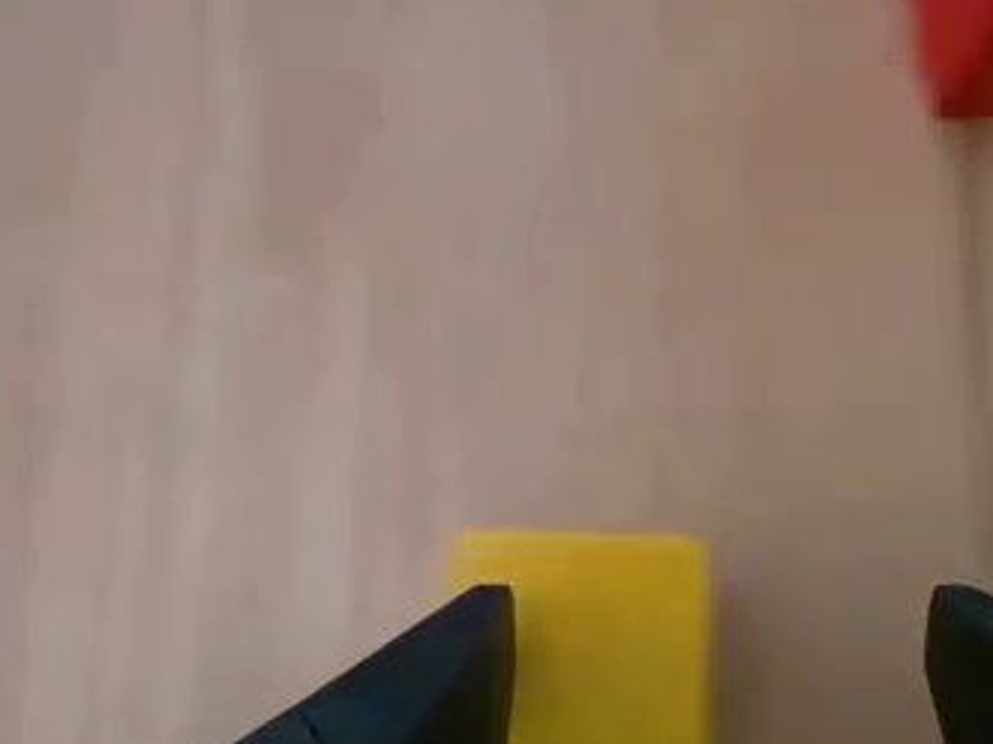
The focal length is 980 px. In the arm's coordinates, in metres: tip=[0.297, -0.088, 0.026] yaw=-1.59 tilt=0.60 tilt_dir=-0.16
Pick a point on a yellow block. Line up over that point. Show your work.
Yellow block: pixel (607, 589)
Where the gripper would land: (714, 644)
Offset right in the picture ≈ -0.012 m
Offset up in the picture ≈ 0.007 m
Picture right, in the arm's axes = (cos(yaw), sin(yaw)) = (cos(-1.59), sin(-1.59)) = (-0.019, -1.000)
Picture up, in the arm's axes = (-sin(yaw), cos(yaw)) = (1.000, -0.019)
Move = offset right * picture right + offset up * picture up = -0.012 * (-0.019, -1.000) + 0.007 * (1.000, -0.019) = (0.007, 0.012) m
Target = tip + move = (0.297, -0.088) + (0.007, 0.012) = (0.304, -0.076) m
Distance to move = sqrt(0.007^2 + 0.012^2) = 0.014 m
Lined up before the move (within 0.02 m)? 0.014 < 0.02, so yes
